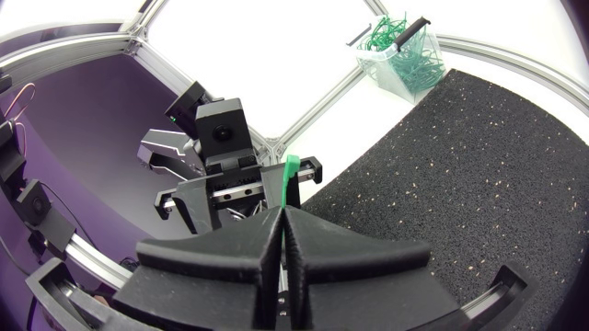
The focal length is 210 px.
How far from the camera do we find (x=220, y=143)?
182 mm

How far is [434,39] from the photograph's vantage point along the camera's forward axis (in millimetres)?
335

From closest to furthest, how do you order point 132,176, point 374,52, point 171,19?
point 374,52, point 171,19, point 132,176

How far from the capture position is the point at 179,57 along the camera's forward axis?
644 millimetres

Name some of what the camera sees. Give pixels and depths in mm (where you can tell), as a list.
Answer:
- bin (399, 60): 361 mm
- mat (469, 184)
- tie (292, 173)

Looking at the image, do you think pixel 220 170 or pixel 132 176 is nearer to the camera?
pixel 220 170

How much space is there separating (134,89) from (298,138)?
2263 millimetres

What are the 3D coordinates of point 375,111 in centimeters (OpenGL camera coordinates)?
(25.3, 12.2, -54.4)

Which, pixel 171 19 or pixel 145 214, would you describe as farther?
pixel 145 214

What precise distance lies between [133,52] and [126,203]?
3.358 feet

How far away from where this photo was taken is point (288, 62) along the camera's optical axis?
0.711 metres

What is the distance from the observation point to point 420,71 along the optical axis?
1.256 feet

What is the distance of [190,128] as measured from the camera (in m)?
0.220

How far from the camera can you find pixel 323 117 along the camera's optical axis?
0.763 m

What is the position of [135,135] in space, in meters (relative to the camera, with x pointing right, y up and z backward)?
(-1.377, 0.179, -1.557)

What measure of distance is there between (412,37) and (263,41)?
1.650ft

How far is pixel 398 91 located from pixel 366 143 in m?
0.166

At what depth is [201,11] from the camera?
57.0 cm
